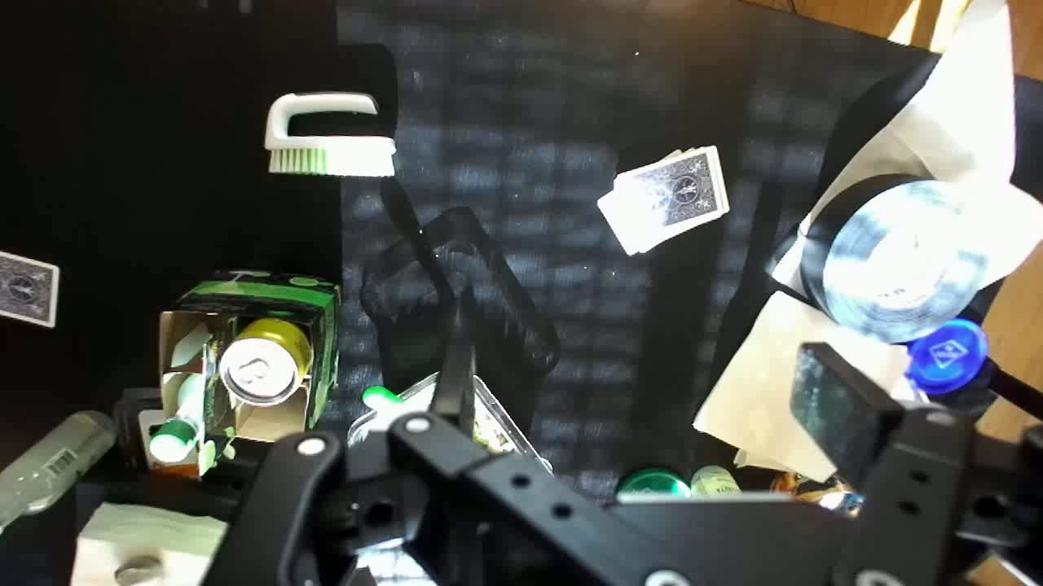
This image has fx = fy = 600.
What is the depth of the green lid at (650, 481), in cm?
66.6
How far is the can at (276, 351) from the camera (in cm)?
43.7
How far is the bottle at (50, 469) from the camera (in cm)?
54.5
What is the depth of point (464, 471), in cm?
9.4
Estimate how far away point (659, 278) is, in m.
0.601
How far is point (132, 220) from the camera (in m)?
0.550
